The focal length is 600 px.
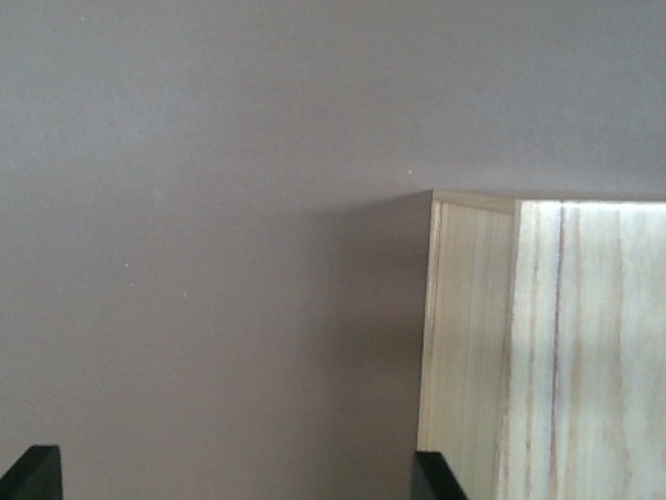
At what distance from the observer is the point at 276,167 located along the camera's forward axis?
59.2cm

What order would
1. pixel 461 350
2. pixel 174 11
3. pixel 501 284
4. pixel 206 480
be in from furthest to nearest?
1. pixel 206 480
2. pixel 174 11
3. pixel 461 350
4. pixel 501 284

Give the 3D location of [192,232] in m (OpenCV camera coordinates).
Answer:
(-0.142, -0.018, 0.591)

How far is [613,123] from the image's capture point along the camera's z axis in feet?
2.053

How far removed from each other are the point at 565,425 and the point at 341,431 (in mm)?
266

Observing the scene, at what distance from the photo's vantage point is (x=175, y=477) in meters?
0.621

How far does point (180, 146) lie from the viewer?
0.579 metres

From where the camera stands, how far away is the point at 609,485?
440 millimetres

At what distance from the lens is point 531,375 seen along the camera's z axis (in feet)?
1.384

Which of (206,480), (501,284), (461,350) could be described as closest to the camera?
(501,284)

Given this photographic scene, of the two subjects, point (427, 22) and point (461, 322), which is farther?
point (427, 22)

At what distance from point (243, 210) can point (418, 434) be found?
0.303 metres

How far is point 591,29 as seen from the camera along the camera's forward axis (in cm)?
61.1

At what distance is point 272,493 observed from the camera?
25.02 inches

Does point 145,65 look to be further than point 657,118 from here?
No

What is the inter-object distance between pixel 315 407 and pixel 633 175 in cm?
40.3

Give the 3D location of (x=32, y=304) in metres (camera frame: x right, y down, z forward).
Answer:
(-0.308, 0.056, 0.581)

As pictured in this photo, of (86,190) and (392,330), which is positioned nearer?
(86,190)

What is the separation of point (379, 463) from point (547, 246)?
0.343 m

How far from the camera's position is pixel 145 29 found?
22.08 inches

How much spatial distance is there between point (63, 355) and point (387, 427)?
0.350 metres

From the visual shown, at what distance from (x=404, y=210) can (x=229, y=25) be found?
0.822 ft

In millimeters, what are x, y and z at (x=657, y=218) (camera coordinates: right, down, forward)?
(215, -21, 417)
